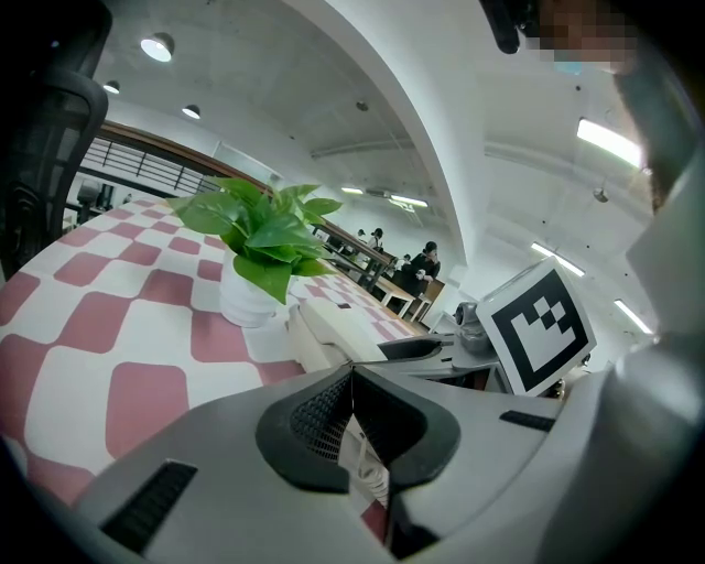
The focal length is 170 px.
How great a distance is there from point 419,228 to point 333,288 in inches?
211.70

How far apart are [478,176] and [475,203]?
0.504 metres

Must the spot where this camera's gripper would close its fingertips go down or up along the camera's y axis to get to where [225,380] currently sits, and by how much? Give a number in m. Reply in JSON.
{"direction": "down", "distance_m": 0.041}

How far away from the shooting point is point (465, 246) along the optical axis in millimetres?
3003

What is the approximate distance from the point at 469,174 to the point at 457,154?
0.623m

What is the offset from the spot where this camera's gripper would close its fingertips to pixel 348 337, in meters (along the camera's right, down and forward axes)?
(-0.010, 0.001, 0.053)

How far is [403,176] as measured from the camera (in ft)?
12.650

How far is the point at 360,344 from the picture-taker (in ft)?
0.531

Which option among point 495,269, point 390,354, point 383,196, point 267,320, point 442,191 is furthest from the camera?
point 383,196

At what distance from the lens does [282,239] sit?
0.136 meters

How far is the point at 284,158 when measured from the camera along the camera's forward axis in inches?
194.11

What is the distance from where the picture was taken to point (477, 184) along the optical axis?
7.304 feet

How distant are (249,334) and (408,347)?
0.202m

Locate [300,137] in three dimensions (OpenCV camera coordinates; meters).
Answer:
(-1.671, -4.841, 4.323)

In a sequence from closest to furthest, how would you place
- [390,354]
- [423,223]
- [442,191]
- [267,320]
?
[390,354] → [267,320] → [442,191] → [423,223]

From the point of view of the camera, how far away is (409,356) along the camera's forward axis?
17.3cm

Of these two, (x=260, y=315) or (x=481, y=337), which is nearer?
(x=481, y=337)

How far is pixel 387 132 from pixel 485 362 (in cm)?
414.8

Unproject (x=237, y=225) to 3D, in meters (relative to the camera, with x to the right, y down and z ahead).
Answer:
(-0.124, -0.064, 0.156)

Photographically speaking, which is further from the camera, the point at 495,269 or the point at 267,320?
the point at 495,269

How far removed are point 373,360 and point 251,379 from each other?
0.129 meters

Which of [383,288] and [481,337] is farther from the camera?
[383,288]

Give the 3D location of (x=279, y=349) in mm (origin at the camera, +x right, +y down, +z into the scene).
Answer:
(-97, 90, 207)

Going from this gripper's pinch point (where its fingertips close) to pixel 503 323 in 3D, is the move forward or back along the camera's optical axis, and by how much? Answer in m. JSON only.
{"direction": "back", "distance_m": 0.028}

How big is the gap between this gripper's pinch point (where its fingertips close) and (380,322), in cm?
44.9

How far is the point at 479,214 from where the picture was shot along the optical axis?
286.2cm

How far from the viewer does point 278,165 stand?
4911 mm
